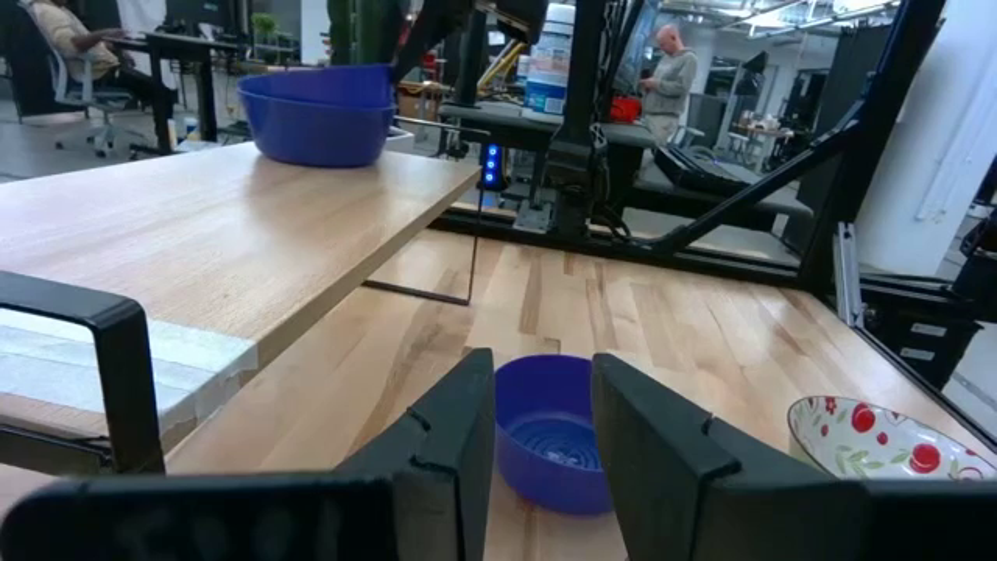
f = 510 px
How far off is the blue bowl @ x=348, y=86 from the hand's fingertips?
35.5 cm

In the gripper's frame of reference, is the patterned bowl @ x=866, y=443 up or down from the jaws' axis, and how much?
15.5 cm down

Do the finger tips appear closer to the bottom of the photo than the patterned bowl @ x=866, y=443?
no

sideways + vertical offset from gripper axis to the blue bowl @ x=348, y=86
13.2 cm left, 6.8 cm up

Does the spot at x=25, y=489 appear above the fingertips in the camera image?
no

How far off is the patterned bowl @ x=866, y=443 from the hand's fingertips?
33.0 cm

